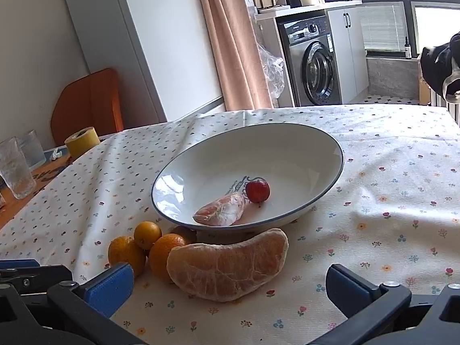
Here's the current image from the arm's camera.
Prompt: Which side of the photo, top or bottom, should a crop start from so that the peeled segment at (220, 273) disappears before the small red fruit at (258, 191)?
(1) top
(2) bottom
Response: (2)

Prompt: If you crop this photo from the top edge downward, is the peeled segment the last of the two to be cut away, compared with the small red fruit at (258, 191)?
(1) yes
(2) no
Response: (1)

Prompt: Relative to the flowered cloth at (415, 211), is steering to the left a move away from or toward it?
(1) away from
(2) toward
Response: (1)

